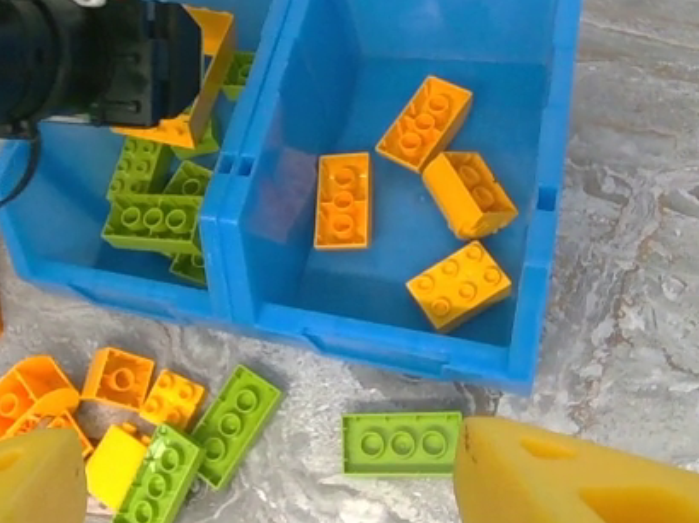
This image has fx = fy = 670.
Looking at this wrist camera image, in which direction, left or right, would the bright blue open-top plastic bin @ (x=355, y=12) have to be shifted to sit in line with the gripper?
left
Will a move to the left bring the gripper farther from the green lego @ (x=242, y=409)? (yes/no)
no
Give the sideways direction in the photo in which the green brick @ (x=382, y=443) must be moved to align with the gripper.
left
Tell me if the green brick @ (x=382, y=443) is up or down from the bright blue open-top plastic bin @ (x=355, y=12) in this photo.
down
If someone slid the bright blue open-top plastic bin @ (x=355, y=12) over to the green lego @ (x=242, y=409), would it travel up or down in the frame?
down
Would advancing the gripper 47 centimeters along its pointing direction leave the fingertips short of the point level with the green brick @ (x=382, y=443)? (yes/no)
no
